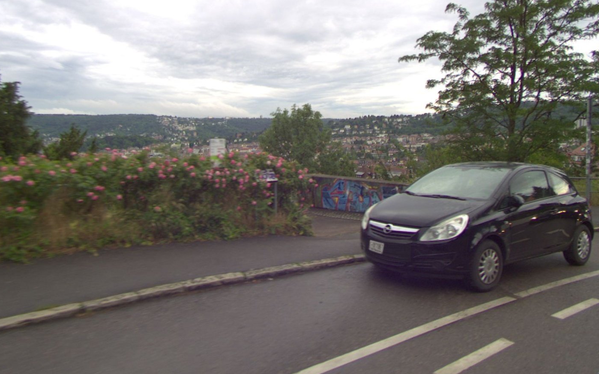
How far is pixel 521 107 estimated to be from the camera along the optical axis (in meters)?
16.3

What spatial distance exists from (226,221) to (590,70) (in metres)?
13.1

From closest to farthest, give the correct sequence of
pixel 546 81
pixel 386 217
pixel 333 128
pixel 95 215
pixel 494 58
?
pixel 386 217, pixel 95 215, pixel 546 81, pixel 494 58, pixel 333 128

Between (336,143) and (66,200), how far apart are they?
70.8 feet

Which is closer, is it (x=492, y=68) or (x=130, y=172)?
(x=130, y=172)

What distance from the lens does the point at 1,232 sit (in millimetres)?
5234

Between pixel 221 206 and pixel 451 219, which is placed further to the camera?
pixel 221 206

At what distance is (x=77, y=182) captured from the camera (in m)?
5.81

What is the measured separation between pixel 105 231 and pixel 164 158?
1.54 m

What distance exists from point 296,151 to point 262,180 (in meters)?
17.2

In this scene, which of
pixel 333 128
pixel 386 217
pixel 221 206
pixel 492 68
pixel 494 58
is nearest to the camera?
pixel 386 217

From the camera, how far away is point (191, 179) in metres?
6.71

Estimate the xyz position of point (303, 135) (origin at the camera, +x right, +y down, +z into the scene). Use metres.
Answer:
(0.21, -3.03, 25.89)

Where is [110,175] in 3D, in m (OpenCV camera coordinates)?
(-2.85, -0.17, 6.23)

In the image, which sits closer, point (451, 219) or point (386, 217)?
point (451, 219)

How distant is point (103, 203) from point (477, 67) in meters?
15.9

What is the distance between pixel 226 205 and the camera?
7533 millimetres

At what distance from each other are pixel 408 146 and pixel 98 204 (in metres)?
13.8

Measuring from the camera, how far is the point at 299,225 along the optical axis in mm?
8366

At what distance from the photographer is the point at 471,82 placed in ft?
64.2

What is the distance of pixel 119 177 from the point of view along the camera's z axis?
20.6ft

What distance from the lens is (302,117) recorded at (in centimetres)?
2894

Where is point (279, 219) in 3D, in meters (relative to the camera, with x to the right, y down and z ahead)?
(-0.40, 0.60, 8.14)
